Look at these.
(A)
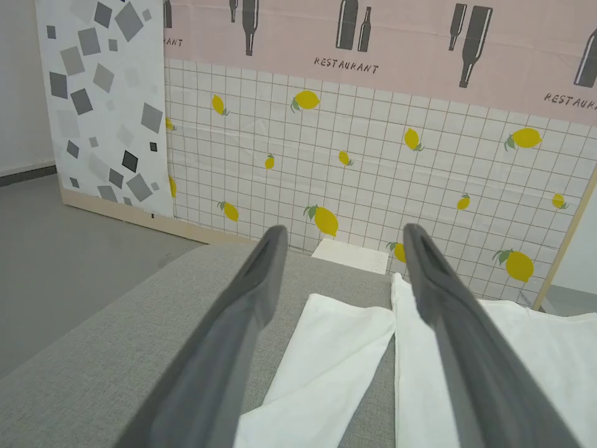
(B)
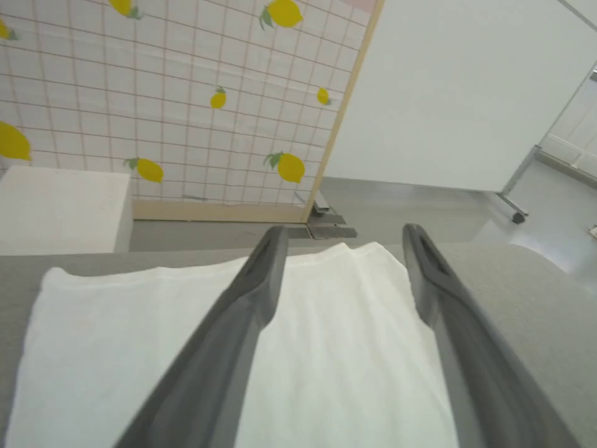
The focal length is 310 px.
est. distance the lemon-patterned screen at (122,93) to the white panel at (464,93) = 1099 mm
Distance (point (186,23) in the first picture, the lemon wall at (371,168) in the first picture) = 688 mm
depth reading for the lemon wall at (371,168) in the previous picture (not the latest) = 880 mm
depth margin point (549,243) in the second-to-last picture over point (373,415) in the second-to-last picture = 530 mm
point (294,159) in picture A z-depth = 951 mm
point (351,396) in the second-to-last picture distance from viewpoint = 261 mm
